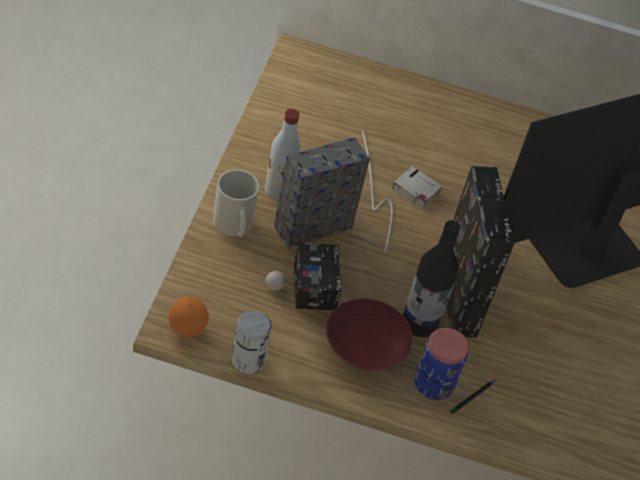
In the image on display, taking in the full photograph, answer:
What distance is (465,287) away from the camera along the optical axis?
2606 mm

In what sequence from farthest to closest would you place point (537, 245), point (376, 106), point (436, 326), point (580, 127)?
1. point (376, 106)
2. point (537, 245)
3. point (436, 326)
4. point (580, 127)

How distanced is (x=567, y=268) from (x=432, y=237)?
0.297 m

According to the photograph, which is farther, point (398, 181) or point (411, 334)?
point (398, 181)

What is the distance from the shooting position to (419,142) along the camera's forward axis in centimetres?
304.8

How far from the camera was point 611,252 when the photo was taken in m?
2.899

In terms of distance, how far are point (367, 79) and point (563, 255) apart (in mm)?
654

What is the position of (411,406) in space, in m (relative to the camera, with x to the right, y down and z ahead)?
(0.177, 0.322, 2.569)

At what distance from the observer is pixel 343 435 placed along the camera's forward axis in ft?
10.850

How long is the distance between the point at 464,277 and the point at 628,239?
513mm

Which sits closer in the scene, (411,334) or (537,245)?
(411,334)

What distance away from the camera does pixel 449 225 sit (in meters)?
2.481

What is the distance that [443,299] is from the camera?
8.522 ft

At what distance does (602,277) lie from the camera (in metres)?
2.851

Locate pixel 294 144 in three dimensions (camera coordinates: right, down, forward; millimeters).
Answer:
(-53, -199, 2758)

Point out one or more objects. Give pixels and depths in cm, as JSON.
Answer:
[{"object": "box", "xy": [479, 249], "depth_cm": 251.8}, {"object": "bottle", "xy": [281, 152], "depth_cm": 276.2}]

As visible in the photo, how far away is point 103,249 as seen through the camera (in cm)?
357.8

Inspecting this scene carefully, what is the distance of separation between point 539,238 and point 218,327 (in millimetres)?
753
